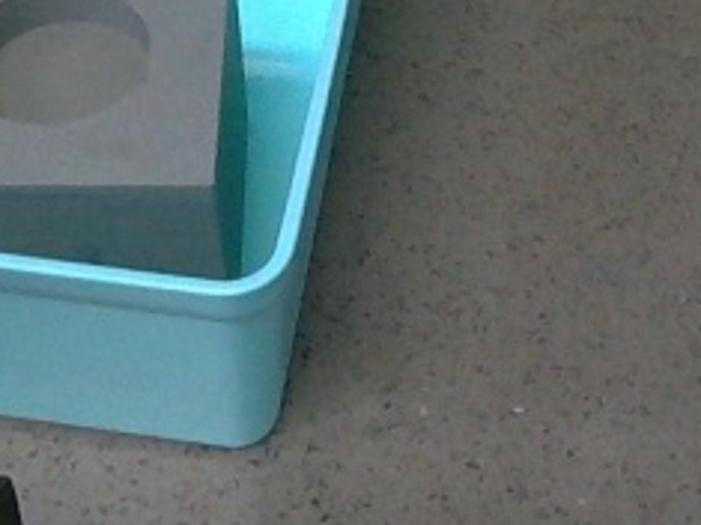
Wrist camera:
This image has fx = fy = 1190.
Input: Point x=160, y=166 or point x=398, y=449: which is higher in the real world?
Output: Point x=160, y=166.
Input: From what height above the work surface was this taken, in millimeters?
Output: 311 millimeters.
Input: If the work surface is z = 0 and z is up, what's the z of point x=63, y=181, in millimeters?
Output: 81 millimeters.
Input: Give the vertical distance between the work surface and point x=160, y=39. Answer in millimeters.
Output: 80 millimeters.
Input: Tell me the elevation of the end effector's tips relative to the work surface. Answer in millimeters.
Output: 216 millimeters.
